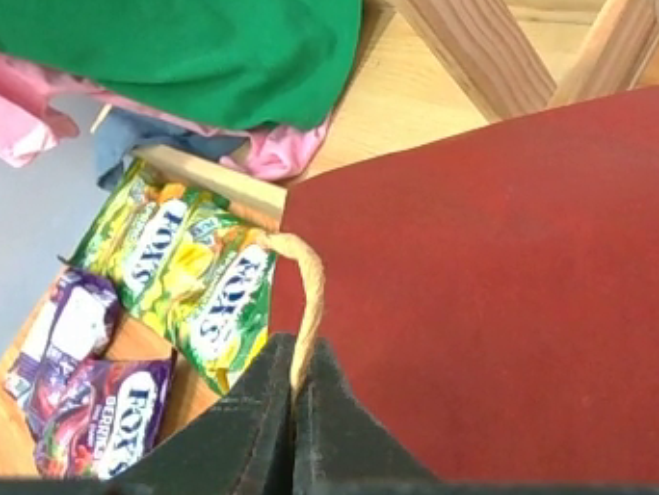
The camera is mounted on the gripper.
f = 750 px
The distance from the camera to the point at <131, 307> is 70.2 cm.
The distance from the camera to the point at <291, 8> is 68.0 cm.
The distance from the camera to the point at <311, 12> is 68.0 cm.
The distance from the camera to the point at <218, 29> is 67.0 cm.
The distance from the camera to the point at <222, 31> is 67.0 cm.
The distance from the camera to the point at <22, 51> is 59.8 cm.
